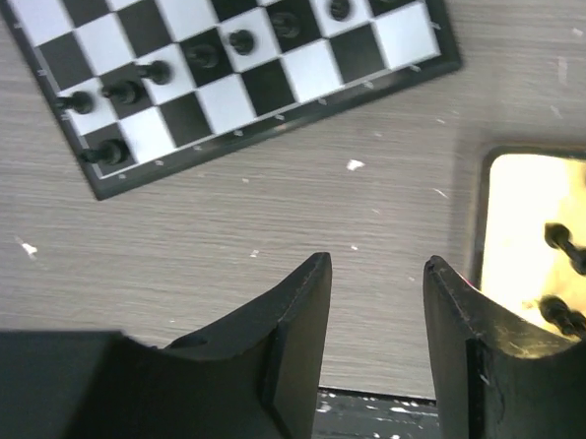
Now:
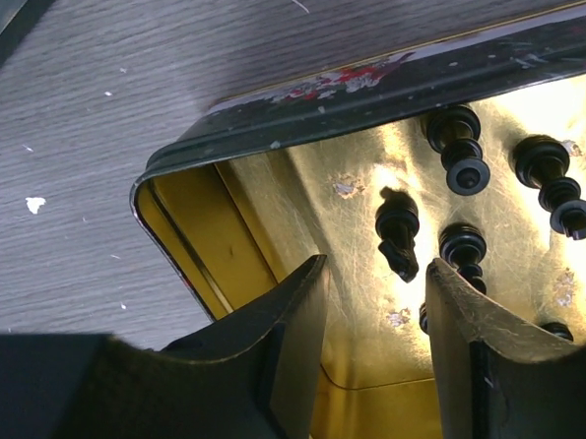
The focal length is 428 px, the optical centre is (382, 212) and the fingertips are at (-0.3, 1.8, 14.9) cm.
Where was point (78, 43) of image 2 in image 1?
[443, 94]
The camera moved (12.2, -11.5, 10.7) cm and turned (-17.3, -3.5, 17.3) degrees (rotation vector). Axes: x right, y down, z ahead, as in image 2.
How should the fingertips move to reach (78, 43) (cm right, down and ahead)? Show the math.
In image 1: (443, 94)
Lens distortion: small
With the camera's turn undone = (443, 94) rotated by (17.3, 3.5, -17.3) degrees = (415, -83)
Disparity in x = 415 - 78 = 337 px
Pixels from centre = 415 - 382 = 33 px
Depth = (focal length × move right - pixels from centre × move ahead) / disparity = (428 × 12.2 - 33 × 10.7) / 337 = (5221.6 - 353.1) / 337 = 4868.5 / 337 = 14.4 cm
Right of the camera ≈ -10.4 cm
Down from the camera ≈ -5.8 cm
Offset = (right, down, depth) - fingertips = (-10.4, -5.8, 14.4) - (-0.3, 1.8, 14.9) = (-10.1, -7.6, -0.5) cm
Between the fingers? no
